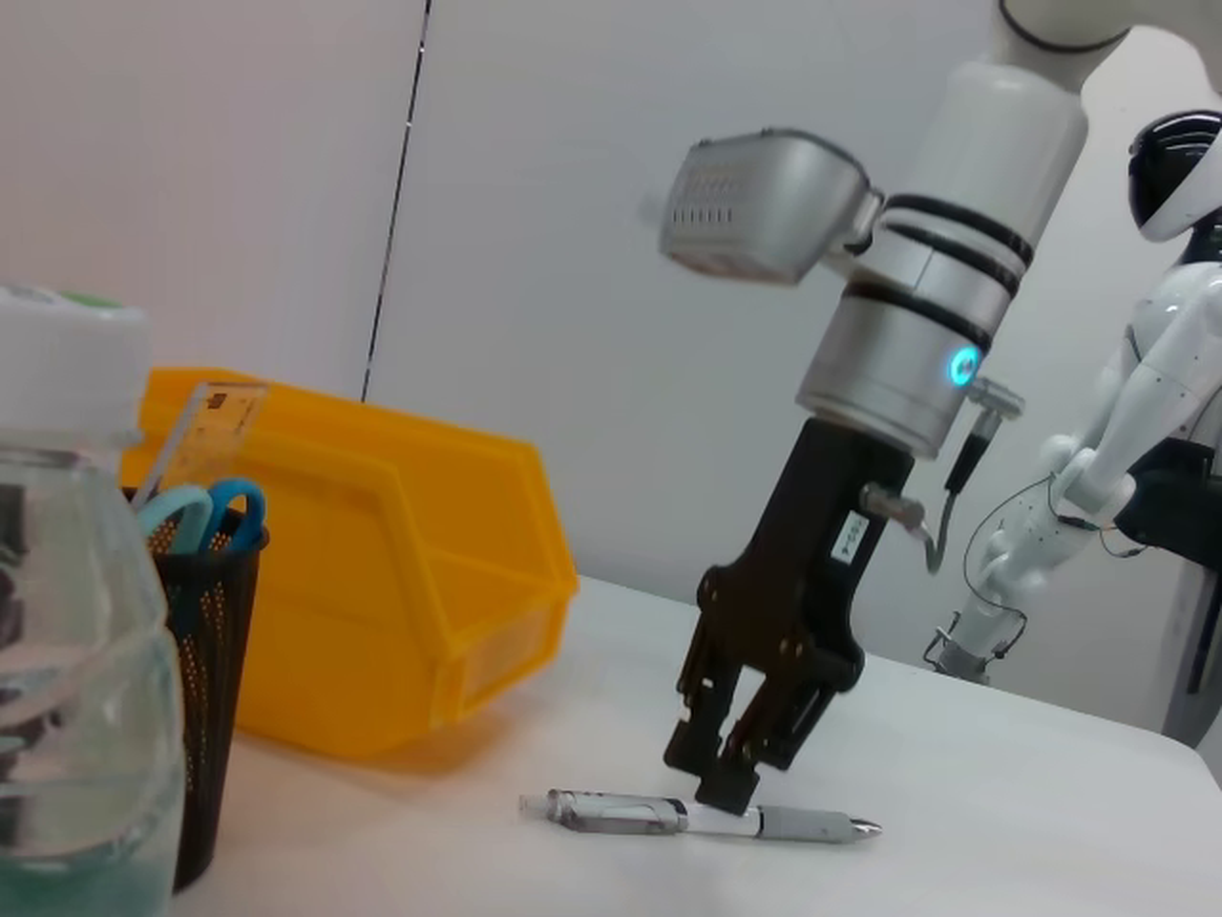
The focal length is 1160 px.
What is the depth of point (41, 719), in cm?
15.5
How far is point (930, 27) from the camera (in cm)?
76.8
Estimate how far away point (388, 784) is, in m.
0.438
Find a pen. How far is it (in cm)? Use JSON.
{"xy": [596, 812], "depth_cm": 43.9}
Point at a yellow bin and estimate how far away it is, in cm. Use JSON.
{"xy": [417, 577], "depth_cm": 41.7}
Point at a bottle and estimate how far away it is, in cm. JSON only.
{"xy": [90, 715], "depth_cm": 16.1}
